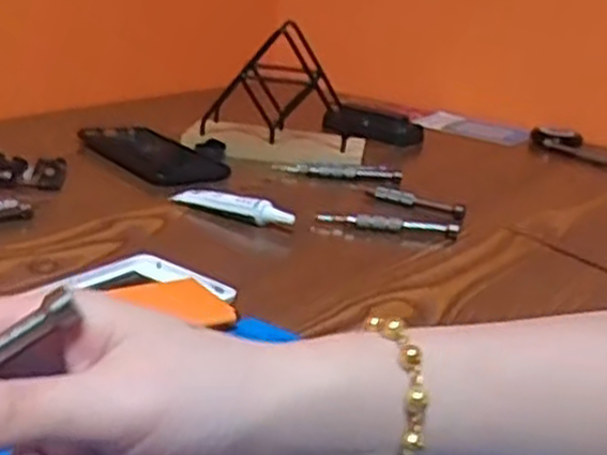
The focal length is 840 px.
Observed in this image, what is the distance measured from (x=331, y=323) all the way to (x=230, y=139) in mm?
368

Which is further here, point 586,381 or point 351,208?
point 351,208

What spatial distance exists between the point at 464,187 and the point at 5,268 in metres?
0.510

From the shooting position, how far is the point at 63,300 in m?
0.234

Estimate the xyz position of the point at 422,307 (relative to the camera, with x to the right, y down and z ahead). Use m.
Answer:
(0.071, 0.048, 0.510)

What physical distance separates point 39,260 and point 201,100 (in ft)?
1.888

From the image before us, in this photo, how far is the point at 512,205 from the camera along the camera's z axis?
83.1 centimetres

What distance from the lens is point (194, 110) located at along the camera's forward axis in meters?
1.043

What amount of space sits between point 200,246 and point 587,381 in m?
0.323

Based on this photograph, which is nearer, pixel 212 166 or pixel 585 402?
pixel 585 402

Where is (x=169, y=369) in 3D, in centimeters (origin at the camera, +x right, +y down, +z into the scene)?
(-3.8, 4.0, 23.8)

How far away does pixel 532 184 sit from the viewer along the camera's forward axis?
0.865 metres

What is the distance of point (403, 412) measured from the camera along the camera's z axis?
0.905ft

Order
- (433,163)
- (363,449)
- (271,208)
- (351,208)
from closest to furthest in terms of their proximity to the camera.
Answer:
(363,449) → (271,208) → (351,208) → (433,163)

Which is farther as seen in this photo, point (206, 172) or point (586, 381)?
point (206, 172)

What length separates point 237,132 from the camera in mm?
820

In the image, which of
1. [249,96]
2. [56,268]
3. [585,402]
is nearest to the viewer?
[585,402]

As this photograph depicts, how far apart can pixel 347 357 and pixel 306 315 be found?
0.209 meters

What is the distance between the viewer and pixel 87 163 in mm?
740

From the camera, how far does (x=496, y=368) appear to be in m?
0.297

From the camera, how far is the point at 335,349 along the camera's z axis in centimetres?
27.9

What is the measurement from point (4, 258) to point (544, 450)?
337 millimetres

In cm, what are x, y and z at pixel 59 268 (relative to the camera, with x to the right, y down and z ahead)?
(-14.7, 2.5, 50.1)
